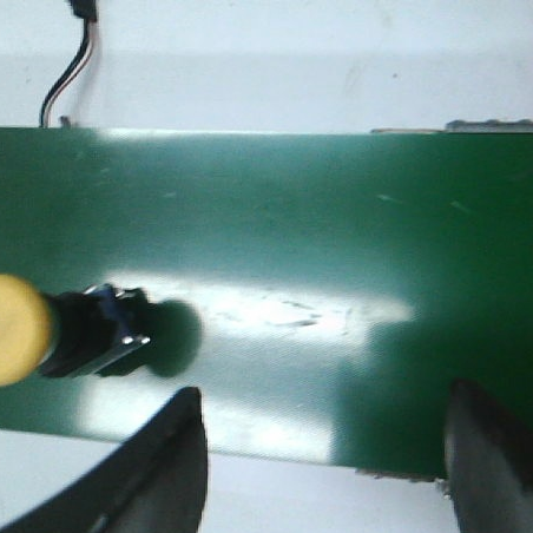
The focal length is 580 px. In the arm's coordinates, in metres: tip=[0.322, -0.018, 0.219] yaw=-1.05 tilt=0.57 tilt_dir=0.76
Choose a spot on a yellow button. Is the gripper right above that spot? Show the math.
Yellow button: pixel (0, 317)
Where the gripper would land: (383, 402)
Error right in the picture ≈ -0.109 m
Error up in the picture ≈ 0.031 m
Picture right, in the arm's axes = (cos(yaw), sin(yaw)) = (cos(-1.05), sin(-1.05)) = (0.498, -0.867)
Picture up, in the arm's axes = (-sin(yaw), cos(yaw)) = (0.867, 0.498)
Move = error right × picture right + error up × picture up = -0.109 × (0.498, -0.867) + 0.031 × (0.867, 0.498) = (-0.027, 0.110) m
Target = tip + move = (0.322, -0.018) + (-0.027, 0.110) = (0.295, 0.092) m
Length of the move = √((-0.027)² + 0.110²) = 0.113 m
Lined up (within 0.02 m)? 0.113 ≥ 0.02, so no
